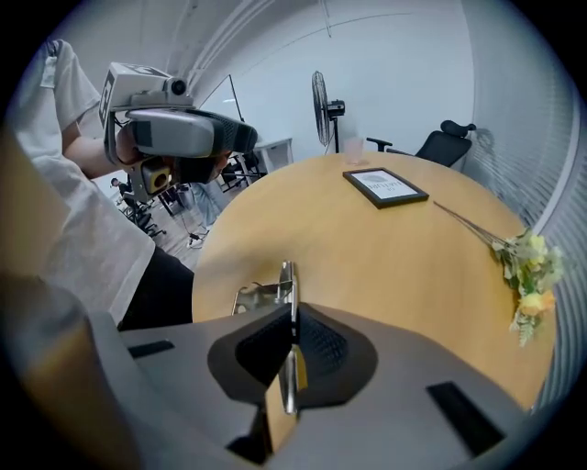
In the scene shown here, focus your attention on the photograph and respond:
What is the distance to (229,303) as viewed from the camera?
179mm

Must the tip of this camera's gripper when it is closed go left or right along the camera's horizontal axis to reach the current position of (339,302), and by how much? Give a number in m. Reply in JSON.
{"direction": "right", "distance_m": 0.061}

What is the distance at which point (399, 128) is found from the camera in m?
0.984

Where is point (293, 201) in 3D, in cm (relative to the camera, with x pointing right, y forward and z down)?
(-0.6, 35.6, -8.8)

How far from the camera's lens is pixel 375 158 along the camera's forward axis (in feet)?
1.754

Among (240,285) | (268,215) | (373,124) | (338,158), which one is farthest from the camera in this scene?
(373,124)

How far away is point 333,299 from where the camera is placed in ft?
0.522

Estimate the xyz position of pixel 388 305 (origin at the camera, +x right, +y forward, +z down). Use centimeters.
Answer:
(11.2, 13.8, 8.4)

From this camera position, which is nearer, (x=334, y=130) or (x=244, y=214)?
(x=244, y=214)

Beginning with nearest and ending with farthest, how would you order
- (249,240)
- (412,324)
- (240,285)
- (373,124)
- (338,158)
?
(412,324) < (240,285) < (249,240) < (338,158) < (373,124)

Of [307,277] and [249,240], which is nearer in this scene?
[307,277]

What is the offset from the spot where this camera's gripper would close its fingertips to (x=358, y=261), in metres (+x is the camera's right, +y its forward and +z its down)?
(0.099, 0.086, -0.014)

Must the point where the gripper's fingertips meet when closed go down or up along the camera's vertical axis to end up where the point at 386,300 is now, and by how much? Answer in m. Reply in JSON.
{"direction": "down", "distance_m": 0.027}

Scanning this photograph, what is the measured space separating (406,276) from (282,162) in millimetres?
2628

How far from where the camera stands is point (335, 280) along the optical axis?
0.179 meters

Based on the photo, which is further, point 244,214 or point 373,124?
point 373,124

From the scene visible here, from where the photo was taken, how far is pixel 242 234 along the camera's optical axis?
0.958ft

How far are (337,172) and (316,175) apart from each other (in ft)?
0.248

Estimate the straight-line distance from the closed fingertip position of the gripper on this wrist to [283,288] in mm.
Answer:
60

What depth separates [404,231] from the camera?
0.212m

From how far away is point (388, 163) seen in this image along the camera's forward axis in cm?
47.0

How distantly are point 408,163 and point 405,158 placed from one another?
0.099 meters

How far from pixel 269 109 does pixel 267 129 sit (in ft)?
1.238

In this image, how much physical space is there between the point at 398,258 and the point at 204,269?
338mm

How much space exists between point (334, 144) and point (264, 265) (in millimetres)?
1931

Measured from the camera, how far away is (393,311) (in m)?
0.131

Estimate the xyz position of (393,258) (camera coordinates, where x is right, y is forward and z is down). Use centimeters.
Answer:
(14.8, 18.1, 3.5)
